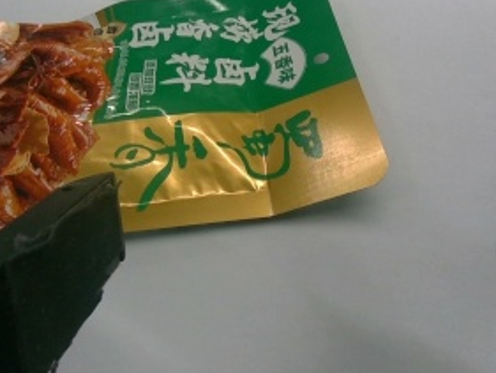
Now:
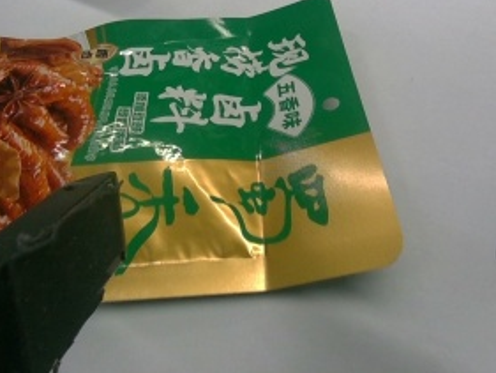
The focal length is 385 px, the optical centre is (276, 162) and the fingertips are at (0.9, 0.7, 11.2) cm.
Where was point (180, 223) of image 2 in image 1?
[192, 166]
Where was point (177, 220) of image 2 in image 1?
[189, 163]
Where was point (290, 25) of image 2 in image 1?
out of view
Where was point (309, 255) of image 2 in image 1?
[306, 184]
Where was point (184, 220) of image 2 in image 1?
[195, 163]
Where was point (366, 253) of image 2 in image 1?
[356, 177]
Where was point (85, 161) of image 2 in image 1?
[105, 120]
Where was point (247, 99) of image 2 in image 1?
[245, 61]
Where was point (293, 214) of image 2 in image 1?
[291, 153]
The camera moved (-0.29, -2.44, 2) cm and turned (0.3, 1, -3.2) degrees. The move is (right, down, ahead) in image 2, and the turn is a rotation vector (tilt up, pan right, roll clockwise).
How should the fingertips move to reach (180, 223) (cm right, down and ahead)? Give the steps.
In image 1: (192, 166)
Lens distortion: small
Without the rotation = (192, 166) rotated by (-0.3, -1, 3.2) degrees = (185, 163)
Disparity in y = 163 - 223 = -60 px
Pixels from centre = 163 - 162 = 1 px
Depth = (focal length × move down - pixels from centre × move ahead) / disparity = (385 × (-2.44) - 1 × 2) / (-60) = (-939.4 - 2) / (-60) = -941.4 / (-60) = 15.7 cm
Right of the camera = (x - centre x) × depth / focal length = (180 - 276) × 15.7 / 385 = -3.9 cm
Down from the camera = (y - centre y) × depth / focal length = (223 - 162) × 15.7 / 385 = 2.5 cm
From the fingertips = (right, down, depth) - fingertips = (-3.9, 2.5, 15.7) - (0.9, 0.7, 11.2) = (-4.8, 1.8, 4.5) cm
Between the fingers? no
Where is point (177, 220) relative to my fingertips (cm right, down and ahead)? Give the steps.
In image 1: (189, 163)
Lens distortion: small
Without the rotation = (189, 163) rotated by (-0.3, -1, 3.2) degrees = (182, 160)
Disparity in y = 160 - 220 = -60 px
Pixels from centre = 160 - 162 = -2 px
Depth = (focal length × move down - pixels from centre × move ahead) / disparity = (385 × (-2.44) - (-2) × 2) / (-60) = (-939.4 - (-4)) / (-60) = -935.4 / (-60) = 15.6 cm
Right of the camera = (x - centre x) × depth / focal length = (177 - 276) × 15.6 / 385 = -4.0 cm
Down from the camera = (y - centre y) × depth / focal length = (220 - 162) × 15.6 / 385 = 2.4 cm
From the fingertips = (right, down, depth) - fingertips = (-4.0, 2.4, 15.6) - (0.9, 0.7, 11.2) = (-4.9, 1.7, 4.4) cm
Between the fingers? no
